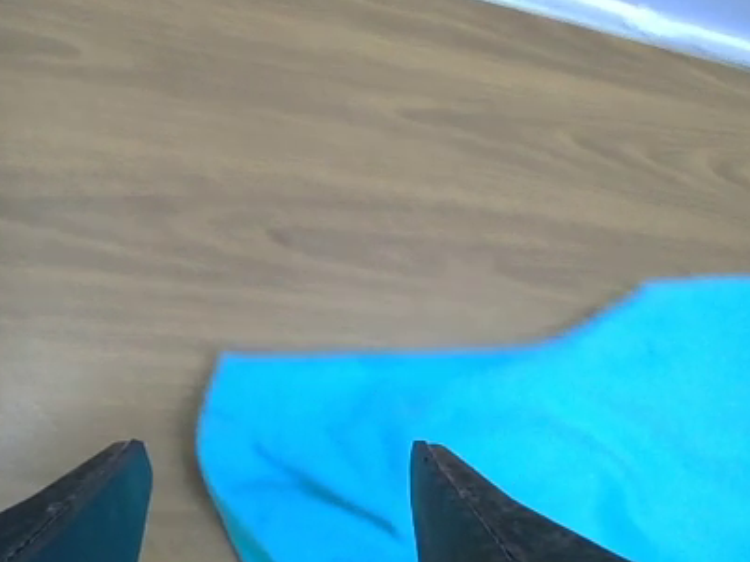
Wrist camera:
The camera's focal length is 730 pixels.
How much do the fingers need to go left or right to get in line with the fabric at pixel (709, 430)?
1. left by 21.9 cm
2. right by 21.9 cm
2
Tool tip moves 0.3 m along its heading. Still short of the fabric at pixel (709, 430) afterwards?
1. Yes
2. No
2
